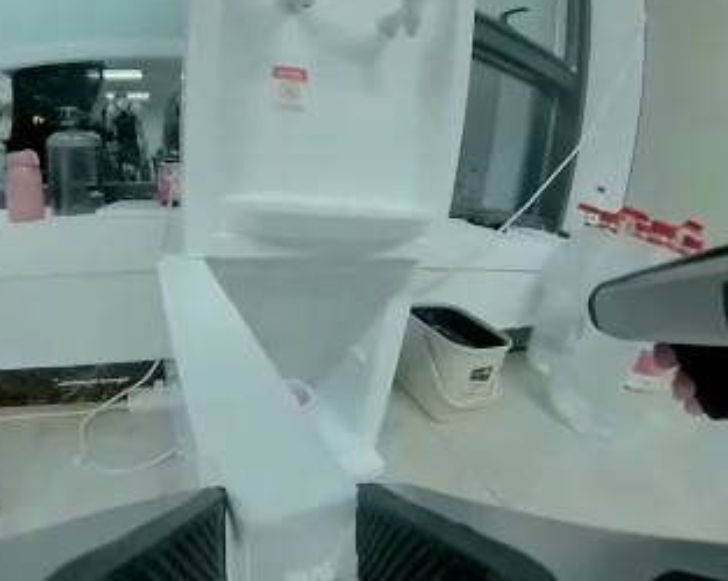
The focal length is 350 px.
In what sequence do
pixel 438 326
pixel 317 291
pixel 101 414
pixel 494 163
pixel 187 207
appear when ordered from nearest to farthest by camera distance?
pixel 187 207 → pixel 317 291 → pixel 101 414 → pixel 438 326 → pixel 494 163

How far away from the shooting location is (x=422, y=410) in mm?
764

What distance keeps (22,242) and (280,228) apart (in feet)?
1.648

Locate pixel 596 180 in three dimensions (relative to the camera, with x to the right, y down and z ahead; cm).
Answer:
(95.8, -45.2, 135.0)

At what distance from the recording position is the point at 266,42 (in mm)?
283

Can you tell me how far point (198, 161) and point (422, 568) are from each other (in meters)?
0.306

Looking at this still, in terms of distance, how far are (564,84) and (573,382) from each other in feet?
3.922

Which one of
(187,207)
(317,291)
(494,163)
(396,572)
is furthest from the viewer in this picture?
(494,163)

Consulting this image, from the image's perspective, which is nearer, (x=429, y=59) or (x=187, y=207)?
(x=187, y=207)

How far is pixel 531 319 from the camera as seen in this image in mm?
1156

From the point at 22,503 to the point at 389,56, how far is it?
2.548 feet

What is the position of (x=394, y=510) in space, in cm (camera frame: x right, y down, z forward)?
(1.1, 6.2, 9.0)

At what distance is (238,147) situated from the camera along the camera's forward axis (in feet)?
0.983

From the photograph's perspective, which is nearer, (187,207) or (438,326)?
(187,207)

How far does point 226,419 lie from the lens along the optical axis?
11.5cm

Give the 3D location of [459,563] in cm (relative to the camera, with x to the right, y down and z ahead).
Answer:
(2.5, 6.1, 6.7)

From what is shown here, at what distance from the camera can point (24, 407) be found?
0.470m

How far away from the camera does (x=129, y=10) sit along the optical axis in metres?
0.619

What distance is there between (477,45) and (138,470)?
151.1cm

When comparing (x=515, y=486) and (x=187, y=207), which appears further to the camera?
(x=515, y=486)

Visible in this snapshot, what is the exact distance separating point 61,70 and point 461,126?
987 mm

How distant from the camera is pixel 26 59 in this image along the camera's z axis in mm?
524

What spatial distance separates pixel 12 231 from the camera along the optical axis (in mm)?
407
